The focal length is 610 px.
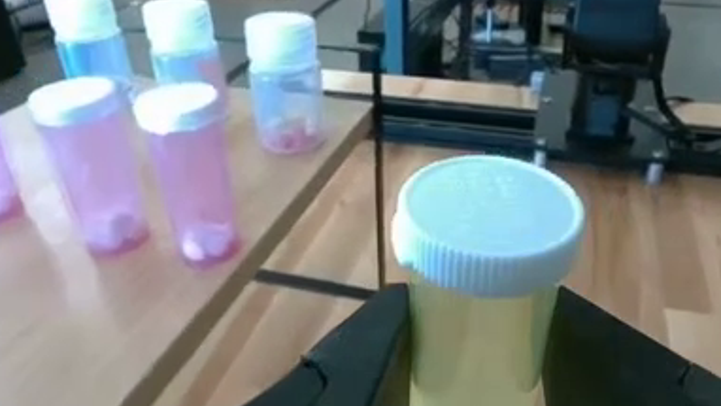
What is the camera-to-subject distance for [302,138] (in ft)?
1.012

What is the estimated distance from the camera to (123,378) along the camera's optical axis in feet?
0.612

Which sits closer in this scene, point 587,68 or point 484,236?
point 484,236

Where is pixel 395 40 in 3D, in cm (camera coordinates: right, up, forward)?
(9.9, 44.4, 167.7)

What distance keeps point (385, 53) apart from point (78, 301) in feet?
5.116

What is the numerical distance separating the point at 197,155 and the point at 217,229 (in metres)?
0.031

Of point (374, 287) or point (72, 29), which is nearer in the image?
point (72, 29)

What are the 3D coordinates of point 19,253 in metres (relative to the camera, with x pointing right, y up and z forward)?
(-0.127, -0.019, 0.244)

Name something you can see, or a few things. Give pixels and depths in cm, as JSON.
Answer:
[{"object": "yellow bottle", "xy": [474, 346], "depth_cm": 9.1}]

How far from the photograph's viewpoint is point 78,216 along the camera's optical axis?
0.234 meters

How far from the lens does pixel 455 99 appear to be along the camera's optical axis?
0.692 metres

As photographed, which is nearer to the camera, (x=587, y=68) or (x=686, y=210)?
(x=686, y=210)

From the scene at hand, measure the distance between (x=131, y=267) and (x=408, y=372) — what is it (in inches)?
6.62

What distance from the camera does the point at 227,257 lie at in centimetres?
23.2

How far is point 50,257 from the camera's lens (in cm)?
24.0

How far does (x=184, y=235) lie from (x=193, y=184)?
0.021 m

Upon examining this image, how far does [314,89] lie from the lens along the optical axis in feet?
1.002

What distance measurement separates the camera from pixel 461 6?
8.115 ft
